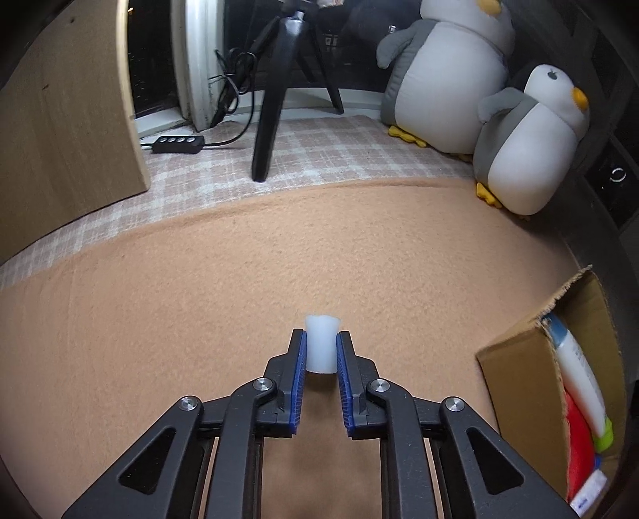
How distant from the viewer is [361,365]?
3.58 inches

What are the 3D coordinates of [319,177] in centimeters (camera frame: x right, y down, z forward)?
(-0.1, -8.9, 21.7)

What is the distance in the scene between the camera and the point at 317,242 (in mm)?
177

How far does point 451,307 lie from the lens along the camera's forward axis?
0.164 m

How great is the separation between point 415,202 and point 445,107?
0.146 meters

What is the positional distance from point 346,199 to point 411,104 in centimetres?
18.0

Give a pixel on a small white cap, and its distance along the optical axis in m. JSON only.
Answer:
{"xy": [320, 343], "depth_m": 0.116}

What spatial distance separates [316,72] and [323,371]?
0.369 m

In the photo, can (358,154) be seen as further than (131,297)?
Yes

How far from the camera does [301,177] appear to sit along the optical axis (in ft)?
0.701

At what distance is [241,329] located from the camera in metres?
0.138

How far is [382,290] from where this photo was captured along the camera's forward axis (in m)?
0.164

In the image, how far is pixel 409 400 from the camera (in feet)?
0.222

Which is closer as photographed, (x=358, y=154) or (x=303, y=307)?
(x=303, y=307)

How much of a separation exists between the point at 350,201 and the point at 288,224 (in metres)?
0.059

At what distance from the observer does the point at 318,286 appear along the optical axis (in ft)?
0.522

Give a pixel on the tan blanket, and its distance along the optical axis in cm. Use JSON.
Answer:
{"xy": [199, 288], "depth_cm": 14.7}

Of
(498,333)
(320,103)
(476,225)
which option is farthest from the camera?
(320,103)

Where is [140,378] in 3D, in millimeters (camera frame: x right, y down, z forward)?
(-111, 66, 111)
